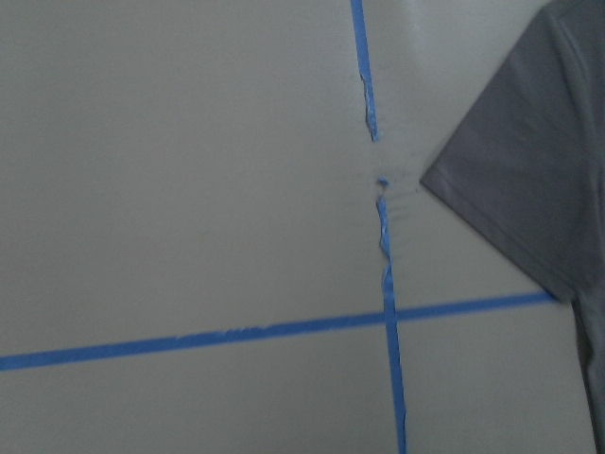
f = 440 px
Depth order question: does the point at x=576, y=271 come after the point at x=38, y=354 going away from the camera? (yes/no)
yes
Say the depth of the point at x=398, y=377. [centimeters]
35.9 cm
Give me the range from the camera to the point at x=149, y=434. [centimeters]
32.4 cm
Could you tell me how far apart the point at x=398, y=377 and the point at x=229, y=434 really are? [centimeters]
14.1 cm
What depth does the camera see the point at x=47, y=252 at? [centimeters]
32.4 cm
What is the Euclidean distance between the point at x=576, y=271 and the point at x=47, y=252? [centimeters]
44.0 cm
